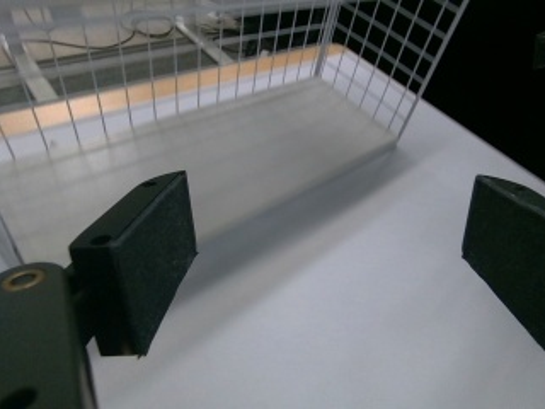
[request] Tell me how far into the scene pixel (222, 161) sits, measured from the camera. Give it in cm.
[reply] 37.0 centimeters from the camera.
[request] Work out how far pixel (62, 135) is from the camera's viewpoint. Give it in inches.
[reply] I'd say 14.1 inches.
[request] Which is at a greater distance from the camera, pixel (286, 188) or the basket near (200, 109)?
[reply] The basket near (200, 109) is the farther one.
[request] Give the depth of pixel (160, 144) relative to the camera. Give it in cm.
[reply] Estimated at 37.2 centimeters.
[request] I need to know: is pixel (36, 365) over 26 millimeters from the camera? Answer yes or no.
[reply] Yes.
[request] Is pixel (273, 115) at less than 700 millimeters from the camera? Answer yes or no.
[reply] Yes.
